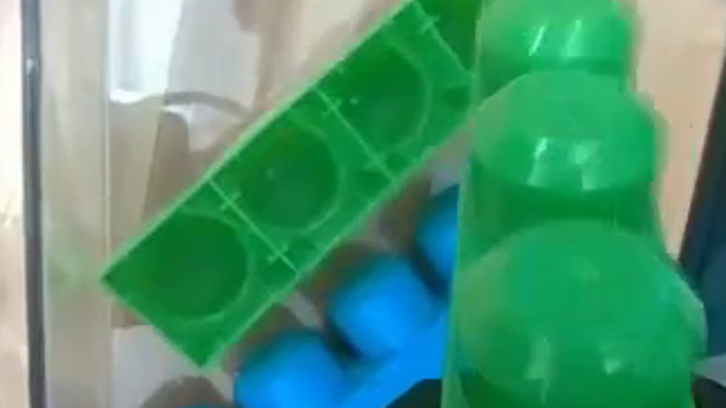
Distance from the point at [662, 43] to the long green block at pixel [559, 303]?
A. 21.3 cm B. 42.3 cm
-> A. 21.3 cm
What's the camera's distance to the long green block at pixel [559, 303]?
A. 40.0 cm B. 22.3 cm C. 12.5 cm D. 6.9 cm
-> D. 6.9 cm
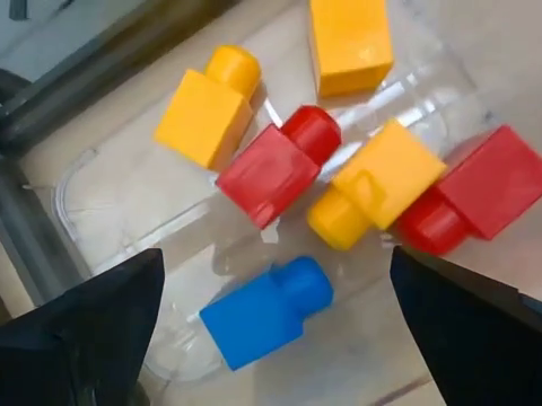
Distance from the small blue brick at pixel [269, 310] to the point at [473, 334]?
A. 7.2 cm B. 10.5 cm C. 22.4 cm D. 15.4 cm
-> B. 10.5 cm
What's the camera's distance to the small blue brick at pixel [269, 310]?
A. 28.4 cm B. 17.0 cm
-> B. 17.0 cm
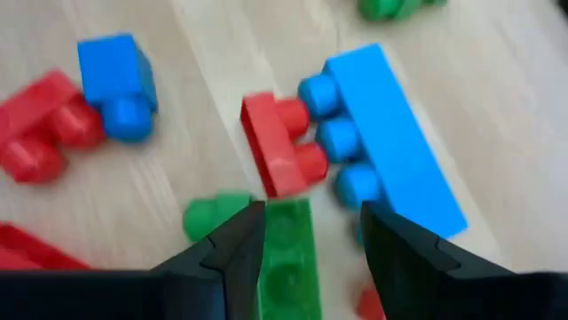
Distance from the point at [254, 140] to the green brick at pixel [288, 253]?
A. 73.5 cm B. 33.7 cm C. 7.1 cm D. 15.4 cm
-> C. 7.1 cm
What's the camera's distance to the green brick at pixel [288, 253]?
A. 7.4 cm B. 30.5 cm C. 15.0 cm
-> C. 15.0 cm
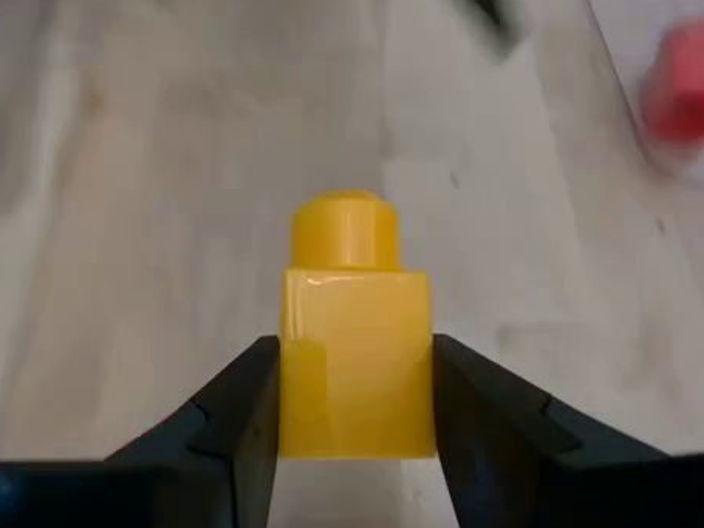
Distance from the point at [62, 508] to the small yellow brick at pixel [352, 355]?
A. 6.8 cm B. 3.6 cm
-> A. 6.8 cm
What's the camera's distance to the small yellow brick at pixel [352, 355]?
A. 5.5 cm B. 9.8 cm
-> B. 9.8 cm
